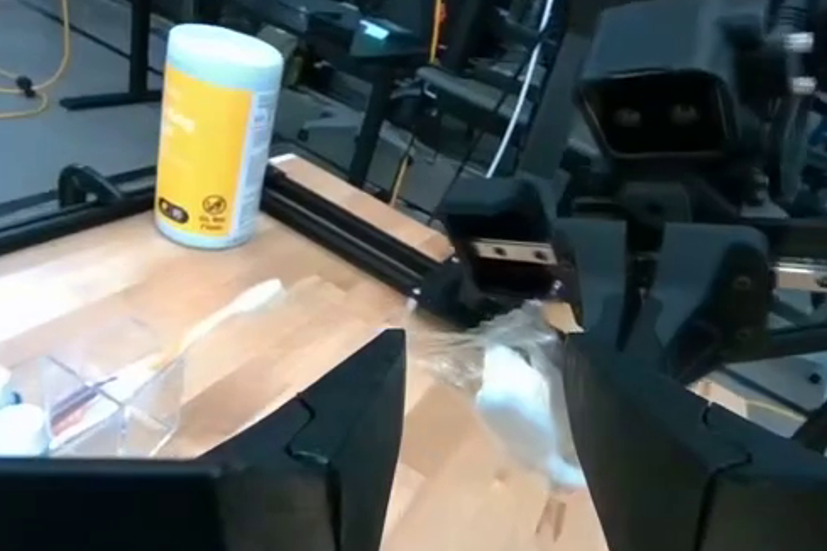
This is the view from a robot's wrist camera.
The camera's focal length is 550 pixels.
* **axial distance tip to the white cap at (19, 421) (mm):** 140
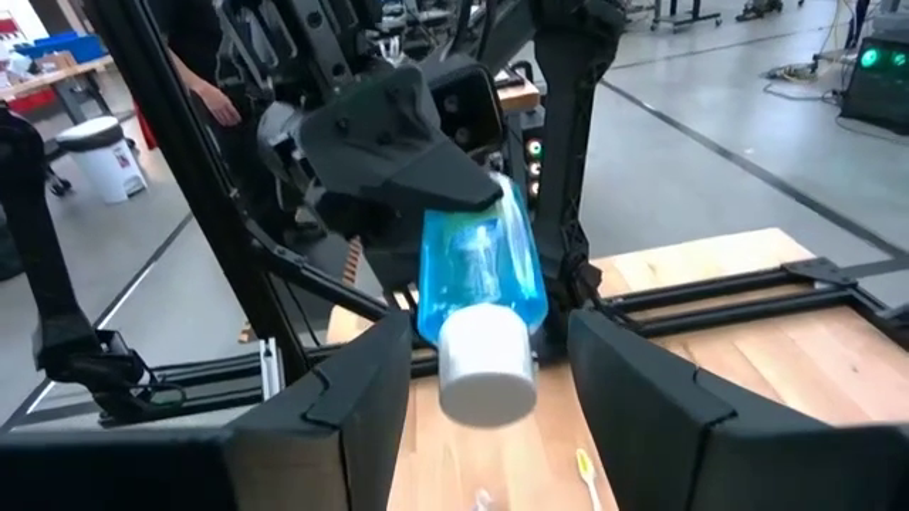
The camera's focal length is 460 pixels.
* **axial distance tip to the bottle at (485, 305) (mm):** 7
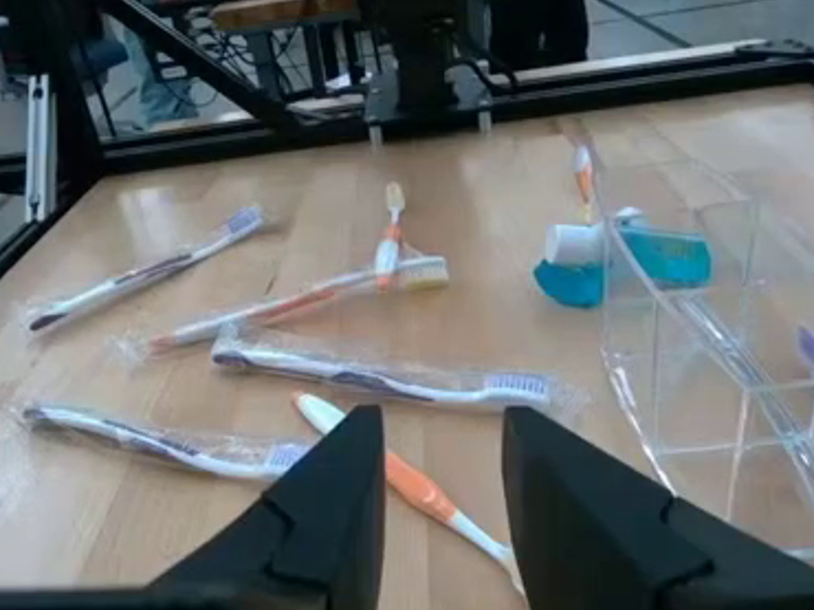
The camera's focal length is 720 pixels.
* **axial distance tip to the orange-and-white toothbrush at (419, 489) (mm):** 153
